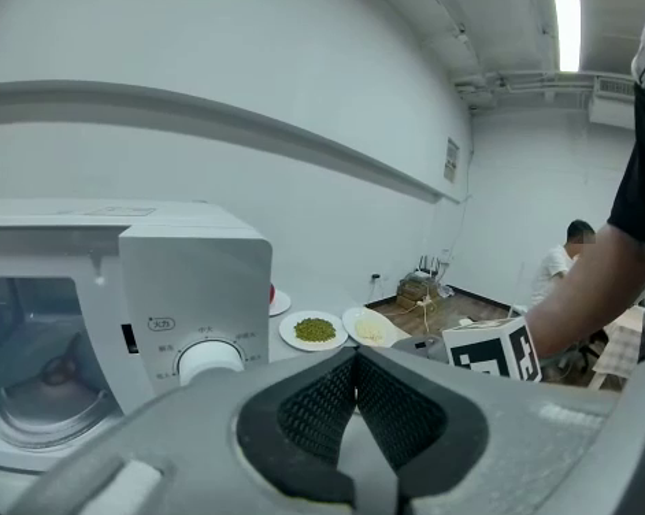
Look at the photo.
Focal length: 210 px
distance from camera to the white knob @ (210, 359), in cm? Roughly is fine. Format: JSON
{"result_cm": 11}

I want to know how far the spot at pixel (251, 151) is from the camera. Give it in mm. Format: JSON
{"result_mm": 1125}

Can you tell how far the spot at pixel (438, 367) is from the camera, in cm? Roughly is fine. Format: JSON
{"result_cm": 7}

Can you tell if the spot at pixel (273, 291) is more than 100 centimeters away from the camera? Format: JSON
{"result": false}

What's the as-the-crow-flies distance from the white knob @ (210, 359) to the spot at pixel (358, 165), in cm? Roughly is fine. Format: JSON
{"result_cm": 171}

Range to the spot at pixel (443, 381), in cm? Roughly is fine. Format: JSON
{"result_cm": 6}

